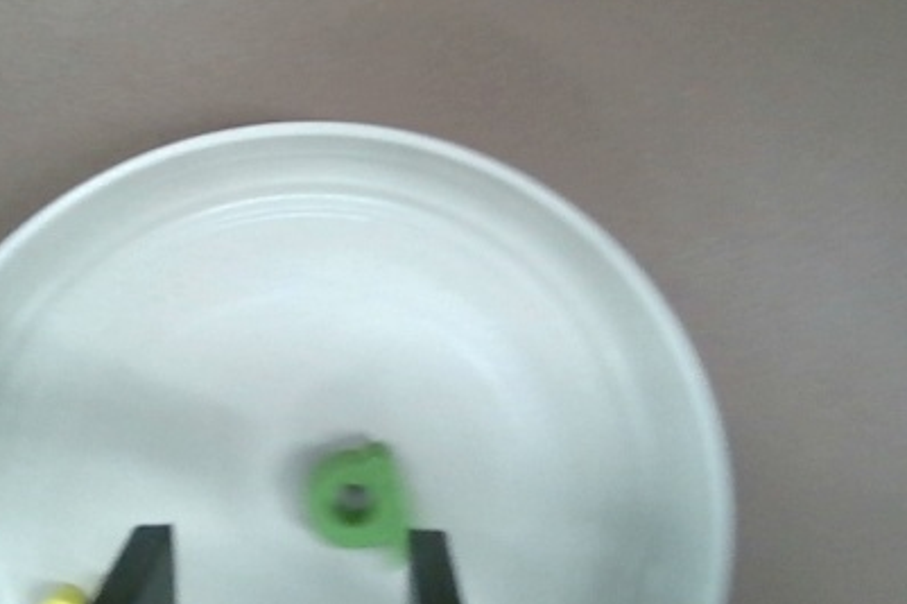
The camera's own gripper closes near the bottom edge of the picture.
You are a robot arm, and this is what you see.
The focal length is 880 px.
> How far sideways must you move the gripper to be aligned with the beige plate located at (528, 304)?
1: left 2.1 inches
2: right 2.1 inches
2: right 2.1 inches
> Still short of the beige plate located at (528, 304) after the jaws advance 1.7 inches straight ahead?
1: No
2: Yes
2: Yes
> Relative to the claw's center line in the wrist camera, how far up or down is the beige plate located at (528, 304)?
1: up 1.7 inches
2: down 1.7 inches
1: up 1.7 inches
